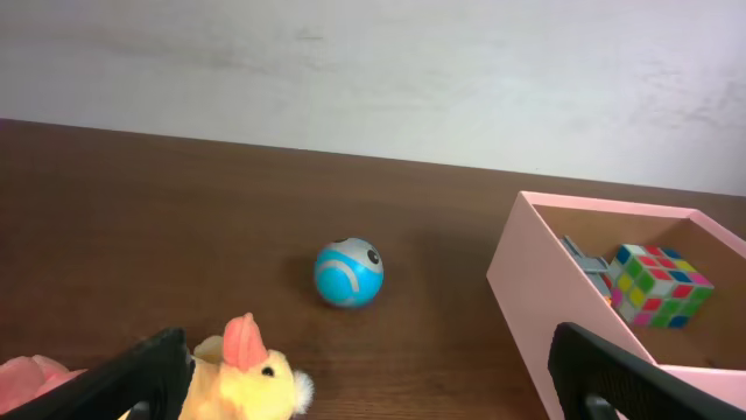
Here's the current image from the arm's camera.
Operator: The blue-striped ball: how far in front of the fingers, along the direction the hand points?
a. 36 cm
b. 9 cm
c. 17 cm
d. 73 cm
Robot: c
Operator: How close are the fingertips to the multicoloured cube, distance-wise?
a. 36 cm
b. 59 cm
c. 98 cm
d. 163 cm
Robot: a
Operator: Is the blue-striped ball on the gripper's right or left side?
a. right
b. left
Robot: b
